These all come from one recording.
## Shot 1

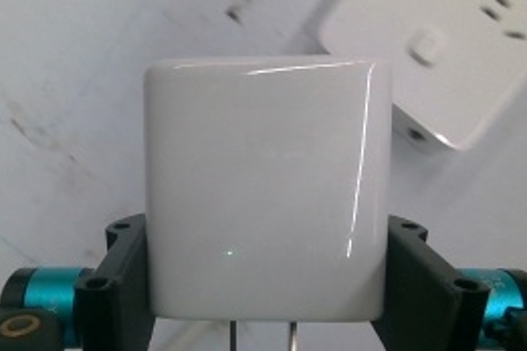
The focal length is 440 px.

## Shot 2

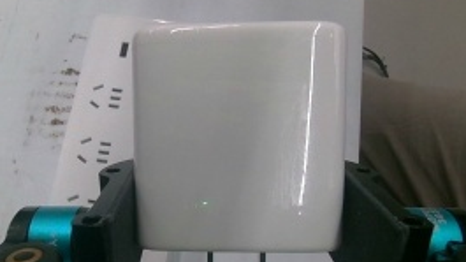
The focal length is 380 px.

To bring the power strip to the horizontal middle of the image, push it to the right.
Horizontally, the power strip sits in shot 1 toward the right.
